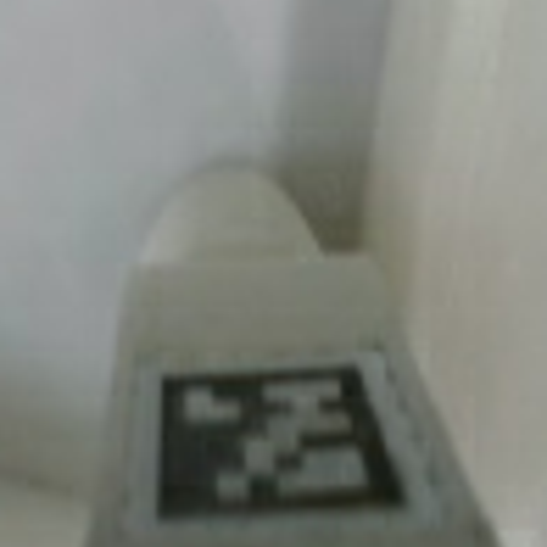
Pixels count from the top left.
the surface at x=544, y=58 camera depth: 11.9 cm
3D dist the surface at x=97, y=365 to the surface at x=170, y=159: 2.2 cm
the surface at x=538, y=92 camera range: 11.9 cm
the surface at x=170, y=159 depth (from camera): 13.7 cm
lens-to-surface at x=192, y=125 distance: 13.7 cm
range to the surface at x=97, y=365: 14.0 cm
